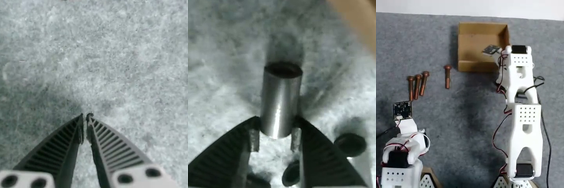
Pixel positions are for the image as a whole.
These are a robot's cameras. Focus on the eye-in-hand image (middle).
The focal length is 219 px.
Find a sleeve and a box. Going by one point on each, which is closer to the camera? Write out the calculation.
Sleeve: at (281, 97), depth ≈ 9.8 cm
Box: at (359, 29), depth ≈ 5.0 cm
Depths: 5.0 < 9.8
Closer to the camera: box
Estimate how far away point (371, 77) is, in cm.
10.6
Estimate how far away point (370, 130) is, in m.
0.121
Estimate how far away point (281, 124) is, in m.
0.106
